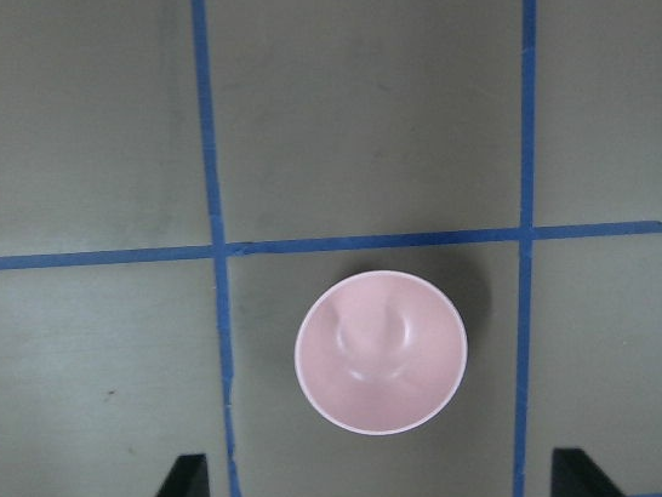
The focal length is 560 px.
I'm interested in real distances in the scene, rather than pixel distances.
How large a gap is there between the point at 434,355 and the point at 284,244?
0.460 ft

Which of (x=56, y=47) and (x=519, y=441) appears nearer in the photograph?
(x=56, y=47)

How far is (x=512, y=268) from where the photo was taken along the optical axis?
0.436 m

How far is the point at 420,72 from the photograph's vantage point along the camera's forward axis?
16.10 inches

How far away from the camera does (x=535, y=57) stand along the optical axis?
0.410m

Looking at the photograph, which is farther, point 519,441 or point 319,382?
point 519,441

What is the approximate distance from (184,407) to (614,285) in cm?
35.2

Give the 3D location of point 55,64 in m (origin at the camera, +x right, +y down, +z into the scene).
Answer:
(-0.195, -0.130, 0.400)

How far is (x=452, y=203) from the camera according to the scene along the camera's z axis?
42.6 centimetres

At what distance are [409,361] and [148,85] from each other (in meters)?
0.281

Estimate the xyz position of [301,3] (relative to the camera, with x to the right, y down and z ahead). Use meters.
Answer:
(-0.021, -0.172, 0.399)

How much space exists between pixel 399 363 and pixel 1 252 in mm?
312

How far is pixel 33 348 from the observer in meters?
0.433

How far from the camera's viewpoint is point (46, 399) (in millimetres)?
440

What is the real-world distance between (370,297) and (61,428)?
266 millimetres

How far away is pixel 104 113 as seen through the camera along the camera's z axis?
0.407 meters

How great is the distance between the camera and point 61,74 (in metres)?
0.401

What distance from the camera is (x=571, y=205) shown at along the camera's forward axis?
42.8cm

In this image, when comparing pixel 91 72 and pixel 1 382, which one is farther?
pixel 1 382

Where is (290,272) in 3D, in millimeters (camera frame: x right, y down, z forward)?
(-31, 18, 431)

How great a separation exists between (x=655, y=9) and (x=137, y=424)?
1.640 ft
